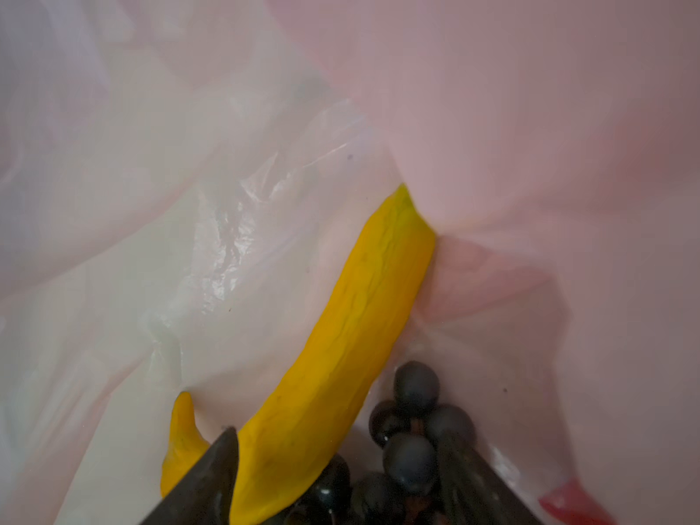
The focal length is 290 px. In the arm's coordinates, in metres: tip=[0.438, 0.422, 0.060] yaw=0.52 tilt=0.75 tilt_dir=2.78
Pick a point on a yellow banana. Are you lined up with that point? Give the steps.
Yellow banana: pixel (292, 434)
Spot straight below the gripper: (370, 418)
Error right in the image: about -0.019 m
Error up in the image: about -0.001 m
Image right, in the arm's axes = (cos(yaw), sin(yaw)) = (cos(0.52), sin(0.52)) = (0.868, 0.497)
Image up, in the arm's axes = (-sin(yaw), cos(yaw)) = (-0.497, 0.868)
Move = error right * image right + error up * image up = -0.019 * (0.868, 0.497) + (-0.001) * (-0.497, 0.868) = (-0.016, -0.010) m
Goal = tip + move = (0.438, 0.422) + (-0.016, -0.010) = (0.422, 0.412) m
Length of the move = sqrt((-0.016)^2 + (-0.010)^2) = 0.019 m
Lined up (within 0.02 m)? 0.019 < 0.02, so yes
